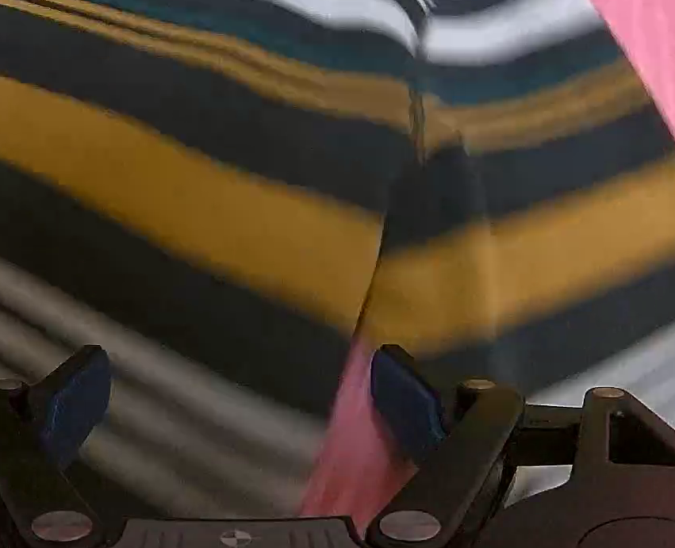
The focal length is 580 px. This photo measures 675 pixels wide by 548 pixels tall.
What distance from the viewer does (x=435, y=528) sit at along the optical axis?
6.4cm

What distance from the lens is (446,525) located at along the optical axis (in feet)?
0.212

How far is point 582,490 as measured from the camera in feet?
0.227

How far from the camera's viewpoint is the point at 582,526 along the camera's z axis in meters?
0.063

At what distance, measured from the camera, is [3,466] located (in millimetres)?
67

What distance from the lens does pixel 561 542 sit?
61mm

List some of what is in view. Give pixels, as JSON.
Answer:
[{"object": "striped sweater", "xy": [47, 108]}]

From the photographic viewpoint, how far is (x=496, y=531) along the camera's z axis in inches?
2.46
